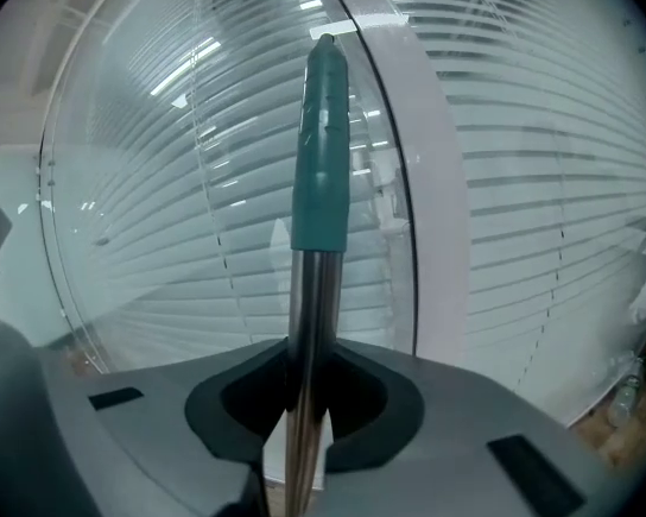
Do you see a teal grip anywhere?
Yes.
which one is more distant the shaft or the point at [150, 272]
The point at [150, 272].
I'd like the distance from the camera to the point at [301, 240].
Approx. 7.6 centimeters.
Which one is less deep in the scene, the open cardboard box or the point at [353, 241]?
Open cardboard box not visible.
Is the gap between the camera and the point at [429, 252] smaller than 28 centimeters?
Yes.
